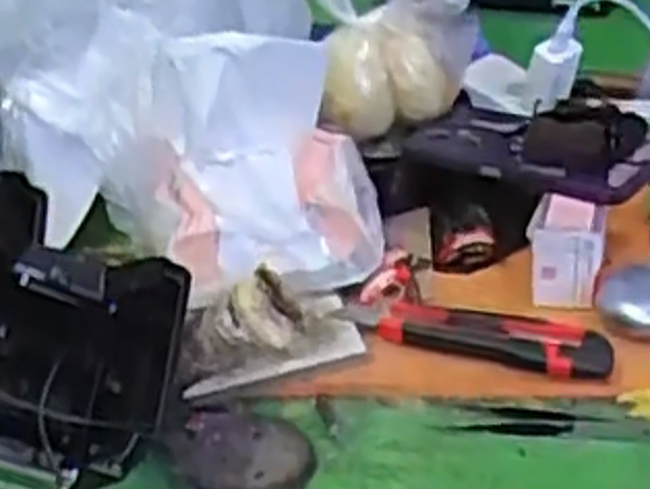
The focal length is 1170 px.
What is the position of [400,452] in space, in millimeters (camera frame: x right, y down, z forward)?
(40, 112, 621)

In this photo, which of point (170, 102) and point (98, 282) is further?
point (170, 102)

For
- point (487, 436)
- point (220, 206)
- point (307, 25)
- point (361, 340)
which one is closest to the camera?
point (487, 436)

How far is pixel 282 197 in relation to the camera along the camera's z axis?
0.745 meters

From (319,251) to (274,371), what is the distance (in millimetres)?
103

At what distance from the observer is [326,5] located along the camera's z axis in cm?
86.3

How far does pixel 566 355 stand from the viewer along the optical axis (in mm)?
644

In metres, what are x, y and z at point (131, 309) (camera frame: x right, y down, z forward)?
(-0.099, 0.034, 0.621)

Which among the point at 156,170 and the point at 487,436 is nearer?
the point at 487,436

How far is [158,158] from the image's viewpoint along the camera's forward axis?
0.797 metres

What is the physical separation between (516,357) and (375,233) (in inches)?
5.02

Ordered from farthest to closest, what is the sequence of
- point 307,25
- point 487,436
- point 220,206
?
point 307,25 > point 220,206 > point 487,436

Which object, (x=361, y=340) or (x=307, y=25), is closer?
(x=361, y=340)

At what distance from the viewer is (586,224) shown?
692 millimetres

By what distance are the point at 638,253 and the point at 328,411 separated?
25.8cm

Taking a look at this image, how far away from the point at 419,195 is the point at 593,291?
0.173 metres

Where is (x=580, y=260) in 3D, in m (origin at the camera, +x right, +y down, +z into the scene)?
(0.154, 0.009, 0.694)

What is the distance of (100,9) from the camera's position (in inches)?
32.23

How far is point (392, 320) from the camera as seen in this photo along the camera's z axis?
2.306 ft

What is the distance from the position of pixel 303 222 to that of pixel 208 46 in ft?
0.399

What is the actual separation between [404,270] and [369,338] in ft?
0.223

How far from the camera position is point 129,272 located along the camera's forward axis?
620 mm

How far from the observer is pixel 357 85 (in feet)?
2.683
